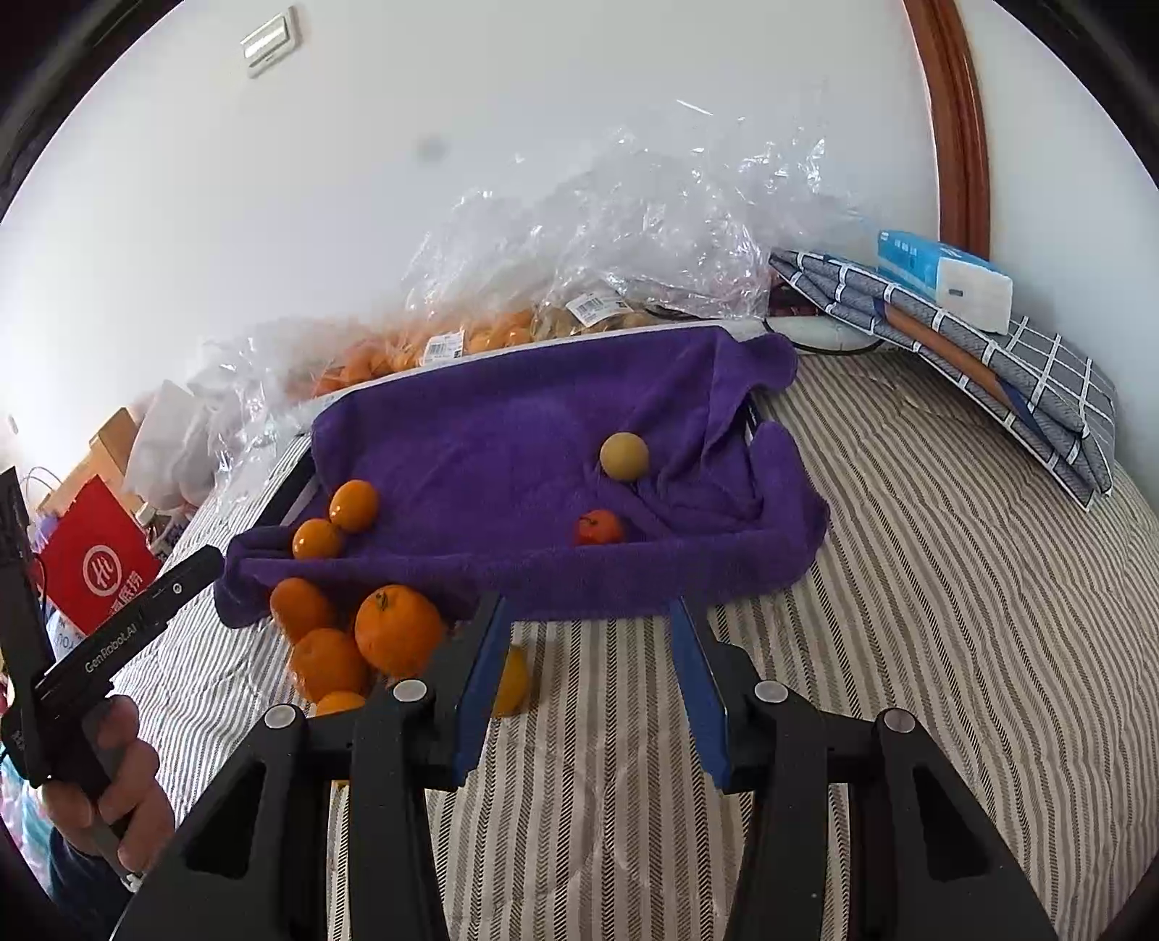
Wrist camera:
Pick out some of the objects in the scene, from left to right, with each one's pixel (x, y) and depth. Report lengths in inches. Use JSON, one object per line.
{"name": "orange fruit", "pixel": [298, 606], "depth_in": 7.4}
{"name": "orange fruit", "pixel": [316, 538], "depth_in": 9.1}
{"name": "orange fruit", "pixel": [326, 661], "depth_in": 6.7}
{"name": "orange fruit", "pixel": [337, 701], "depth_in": 5.9}
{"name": "orange fruit", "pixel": [353, 508], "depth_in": 9.9}
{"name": "orange fruit", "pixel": [358, 370], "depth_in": 17.5}
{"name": "orange fruit", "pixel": [380, 363], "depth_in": 17.9}
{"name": "orange fruit", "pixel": [398, 630], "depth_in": 6.7}
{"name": "orange fruit", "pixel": [479, 341], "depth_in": 15.5}
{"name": "orange fruit", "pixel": [513, 685], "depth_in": 6.2}
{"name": "red fruit", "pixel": [596, 526], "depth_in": 8.0}
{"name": "purple towel", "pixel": [611, 475], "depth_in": 9.5}
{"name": "brown round fruit", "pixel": [624, 457], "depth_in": 9.2}
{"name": "clear plastic bag", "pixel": [684, 218], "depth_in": 12.8}

